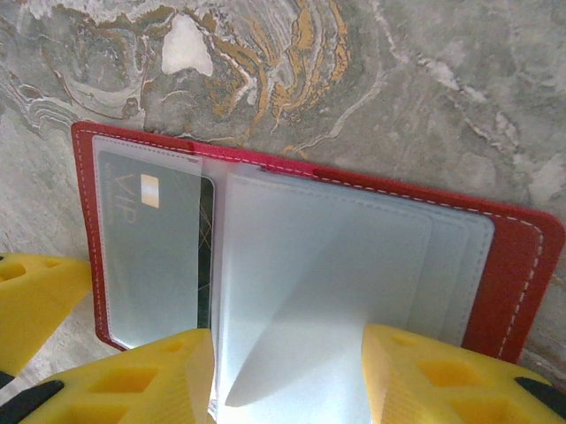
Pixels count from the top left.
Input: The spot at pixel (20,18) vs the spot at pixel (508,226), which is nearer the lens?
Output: The spot at pixel (508,226).
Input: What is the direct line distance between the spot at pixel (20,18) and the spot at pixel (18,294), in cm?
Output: 11.6cm.
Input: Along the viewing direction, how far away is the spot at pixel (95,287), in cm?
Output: 16.6cm.
